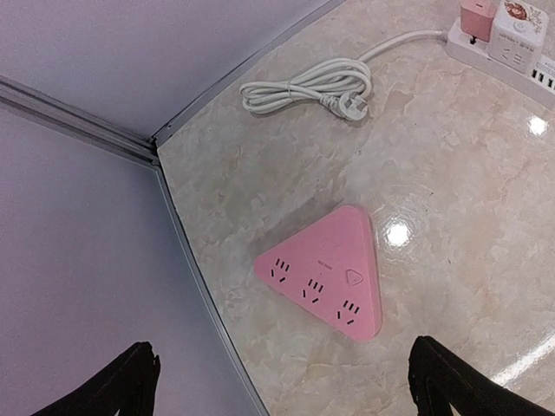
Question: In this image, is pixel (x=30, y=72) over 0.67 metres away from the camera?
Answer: Nope.

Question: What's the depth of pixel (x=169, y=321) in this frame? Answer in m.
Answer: 0.352 metres.

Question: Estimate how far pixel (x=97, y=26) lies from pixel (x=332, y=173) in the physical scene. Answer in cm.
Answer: 35.4 centimetres.

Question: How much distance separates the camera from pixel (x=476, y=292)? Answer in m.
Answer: 0.258 metres.

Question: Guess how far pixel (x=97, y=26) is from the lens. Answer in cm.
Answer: 29.4 centimetres.

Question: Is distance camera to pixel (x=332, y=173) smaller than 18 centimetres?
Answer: Nope.

